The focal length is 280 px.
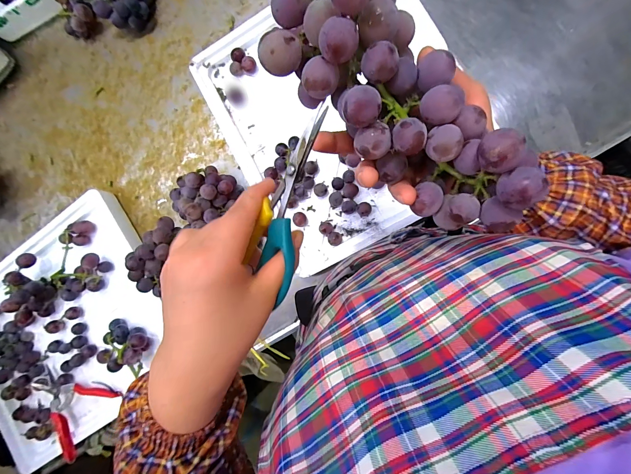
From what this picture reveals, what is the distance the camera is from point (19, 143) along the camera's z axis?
23.42 inches

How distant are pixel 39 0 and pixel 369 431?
868mm

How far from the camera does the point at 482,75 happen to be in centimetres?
46.0

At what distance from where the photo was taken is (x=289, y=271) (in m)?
0.196

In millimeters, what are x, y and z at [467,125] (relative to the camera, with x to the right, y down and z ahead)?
(95, -70, 176)

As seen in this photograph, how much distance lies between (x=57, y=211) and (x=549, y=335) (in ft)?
2.625

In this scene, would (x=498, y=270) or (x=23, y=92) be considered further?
(x=23, y=92)

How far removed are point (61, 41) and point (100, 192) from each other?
33.4 cm

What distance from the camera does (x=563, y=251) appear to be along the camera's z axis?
18.2cm

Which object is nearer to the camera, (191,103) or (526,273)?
(526,273)

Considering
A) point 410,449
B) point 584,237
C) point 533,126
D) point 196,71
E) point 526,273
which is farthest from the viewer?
point 196,71

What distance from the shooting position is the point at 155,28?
54.4cm

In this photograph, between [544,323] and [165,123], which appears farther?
[165,123]

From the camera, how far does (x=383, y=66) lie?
165mm

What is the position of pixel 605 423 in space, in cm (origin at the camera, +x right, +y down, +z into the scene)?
(12.2, 7.8, 11.7)

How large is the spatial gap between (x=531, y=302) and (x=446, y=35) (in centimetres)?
48.5

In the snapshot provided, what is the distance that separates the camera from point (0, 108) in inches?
22.95

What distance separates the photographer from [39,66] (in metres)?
0.583

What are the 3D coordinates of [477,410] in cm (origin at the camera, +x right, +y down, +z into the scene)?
(8.6, 9.2, 14.9)

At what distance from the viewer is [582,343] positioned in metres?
0.140

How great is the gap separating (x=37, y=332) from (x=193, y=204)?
0.486 meters

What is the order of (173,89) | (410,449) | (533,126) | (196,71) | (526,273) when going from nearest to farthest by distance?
(410,449) → (526,273) → (533,126) → (196,71) → (173,89)

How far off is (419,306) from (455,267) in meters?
0.041
